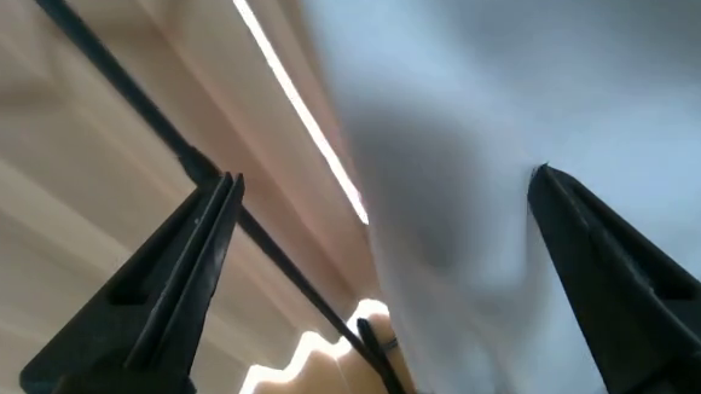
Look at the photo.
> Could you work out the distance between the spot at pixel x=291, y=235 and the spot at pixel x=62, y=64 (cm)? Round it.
53
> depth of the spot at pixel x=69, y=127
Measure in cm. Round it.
60
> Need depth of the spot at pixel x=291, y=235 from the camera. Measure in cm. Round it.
92
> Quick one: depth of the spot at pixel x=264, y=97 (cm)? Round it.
67
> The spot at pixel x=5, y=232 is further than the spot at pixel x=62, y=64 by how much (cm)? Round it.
12
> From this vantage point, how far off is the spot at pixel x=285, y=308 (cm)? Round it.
108
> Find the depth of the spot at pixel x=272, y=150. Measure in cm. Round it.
76
